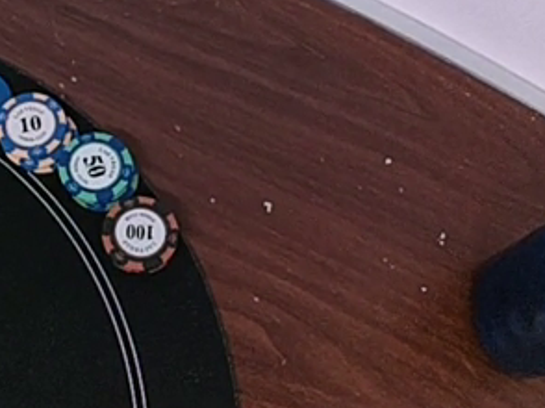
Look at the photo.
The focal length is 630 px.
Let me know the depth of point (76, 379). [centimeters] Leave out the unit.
29.8
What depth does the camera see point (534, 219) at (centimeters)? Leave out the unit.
41.0
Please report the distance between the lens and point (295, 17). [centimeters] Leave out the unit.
41.3
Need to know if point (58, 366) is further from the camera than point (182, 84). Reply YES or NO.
NO.
